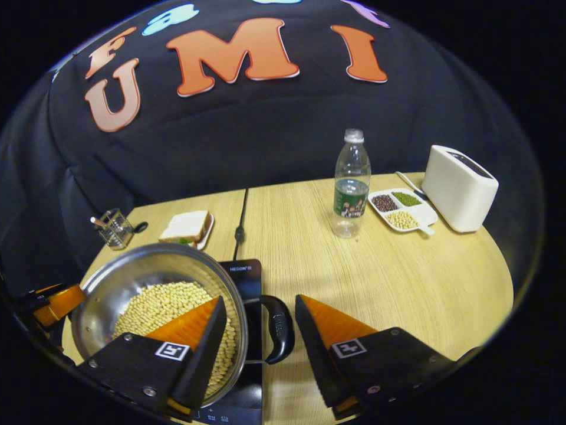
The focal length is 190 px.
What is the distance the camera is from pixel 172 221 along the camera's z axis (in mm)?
390

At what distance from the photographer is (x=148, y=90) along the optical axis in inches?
13.36

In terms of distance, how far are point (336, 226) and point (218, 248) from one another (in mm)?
238

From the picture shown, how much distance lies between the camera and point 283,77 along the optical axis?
39.2 cm

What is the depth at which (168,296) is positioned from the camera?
20.1 centimetres

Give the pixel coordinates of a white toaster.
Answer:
(460, 187)

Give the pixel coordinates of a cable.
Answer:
(240, 218)

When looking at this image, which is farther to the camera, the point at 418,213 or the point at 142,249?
the point at 418,213

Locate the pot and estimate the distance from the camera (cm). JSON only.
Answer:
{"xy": [138, 277], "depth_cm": 20.9}

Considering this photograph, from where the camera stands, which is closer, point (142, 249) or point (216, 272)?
point (216, 272)

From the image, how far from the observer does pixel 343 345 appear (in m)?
0.067

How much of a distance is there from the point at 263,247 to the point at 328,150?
40.6 centimetres

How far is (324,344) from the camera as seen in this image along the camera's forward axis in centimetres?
7.5

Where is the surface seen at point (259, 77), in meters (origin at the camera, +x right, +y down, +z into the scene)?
(-0.045, -0.417, 0.384)

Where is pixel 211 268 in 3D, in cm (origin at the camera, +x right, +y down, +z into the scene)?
(-7.4, 6.8, 18.1)

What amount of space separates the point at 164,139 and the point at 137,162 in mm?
157

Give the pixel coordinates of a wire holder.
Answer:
(115,229)

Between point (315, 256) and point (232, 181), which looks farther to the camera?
point (232, 181)

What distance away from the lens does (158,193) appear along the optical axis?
1.938ft

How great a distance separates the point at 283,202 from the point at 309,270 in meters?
0.233

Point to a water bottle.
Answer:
(349, 183)

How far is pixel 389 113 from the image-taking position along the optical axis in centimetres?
47.6

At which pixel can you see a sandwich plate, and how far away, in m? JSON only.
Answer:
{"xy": [186, 228], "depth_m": 0.351}
